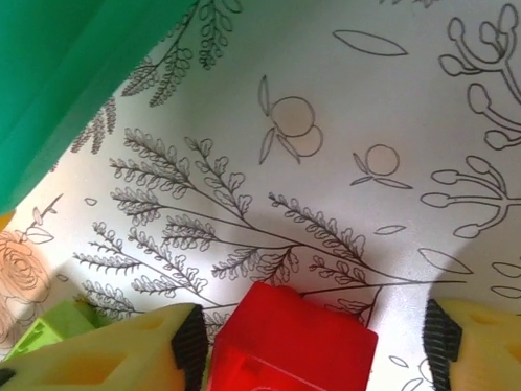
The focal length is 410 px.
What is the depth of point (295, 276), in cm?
10.0
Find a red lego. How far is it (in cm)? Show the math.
Position in the image: (290, 357)
Edges: (215, 345), (368, 372)
Size in the image = √((368 - 215)² + (372 - 345)²) = 155 px
Physical size ≈ 3.2 cm
Distance = focal length · physical size / size in the image = 410 · 3.2 / 155 = 8.5 cm
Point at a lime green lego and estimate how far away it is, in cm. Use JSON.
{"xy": [73, 318], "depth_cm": 12.6}
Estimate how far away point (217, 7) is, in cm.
8.2
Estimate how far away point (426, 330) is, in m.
0.092
